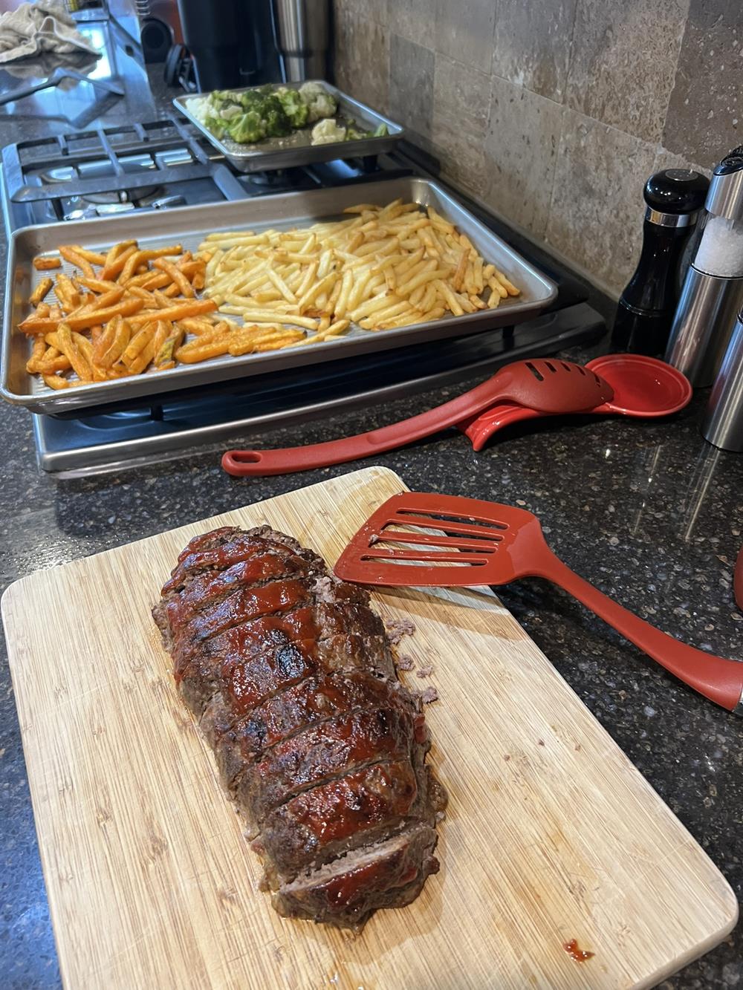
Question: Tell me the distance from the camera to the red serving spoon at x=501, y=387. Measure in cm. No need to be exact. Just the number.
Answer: 87

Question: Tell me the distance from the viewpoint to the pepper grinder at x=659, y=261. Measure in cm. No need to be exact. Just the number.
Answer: 88

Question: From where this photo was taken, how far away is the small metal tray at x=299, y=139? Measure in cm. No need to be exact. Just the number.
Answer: 127

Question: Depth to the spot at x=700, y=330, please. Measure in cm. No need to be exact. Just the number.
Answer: 87

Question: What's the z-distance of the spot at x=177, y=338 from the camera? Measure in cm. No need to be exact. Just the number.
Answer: 94

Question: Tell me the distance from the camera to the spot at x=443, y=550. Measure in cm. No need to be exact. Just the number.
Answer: 75

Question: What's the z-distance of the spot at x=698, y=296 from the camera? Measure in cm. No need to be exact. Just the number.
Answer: 86

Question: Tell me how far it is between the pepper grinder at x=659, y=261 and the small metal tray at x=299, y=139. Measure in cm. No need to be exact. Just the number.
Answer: 56

